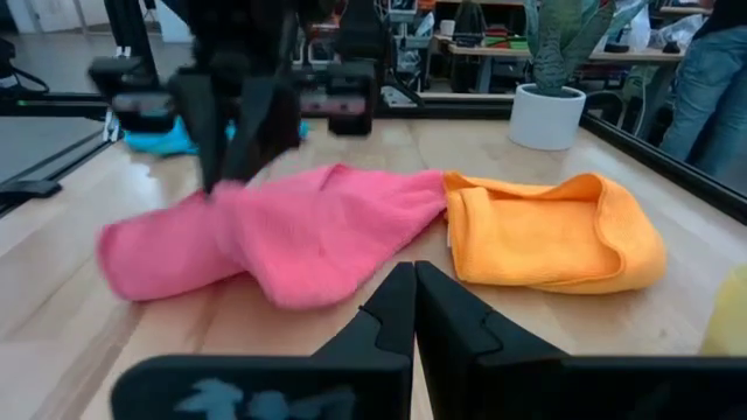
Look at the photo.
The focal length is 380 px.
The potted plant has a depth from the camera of 513 mm.
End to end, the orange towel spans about 158 mm.
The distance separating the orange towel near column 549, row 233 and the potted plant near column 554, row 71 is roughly 316 mm.
